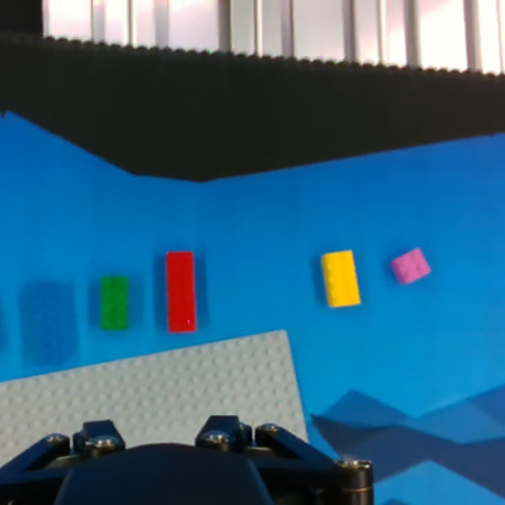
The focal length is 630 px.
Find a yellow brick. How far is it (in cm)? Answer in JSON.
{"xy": [340, 275], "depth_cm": 37.1}
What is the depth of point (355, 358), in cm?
36.9
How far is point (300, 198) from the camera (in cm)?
37.5
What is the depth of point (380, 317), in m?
0.371
